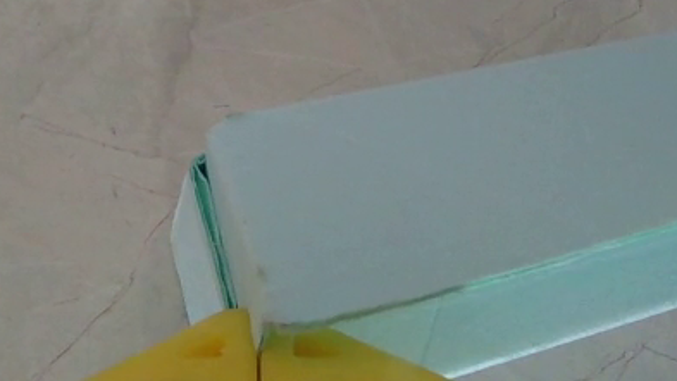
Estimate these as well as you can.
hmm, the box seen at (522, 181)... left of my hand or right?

Right

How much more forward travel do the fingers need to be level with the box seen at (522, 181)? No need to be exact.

0.01 m

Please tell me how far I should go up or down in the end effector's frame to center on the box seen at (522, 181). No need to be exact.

Up by 0.02 m

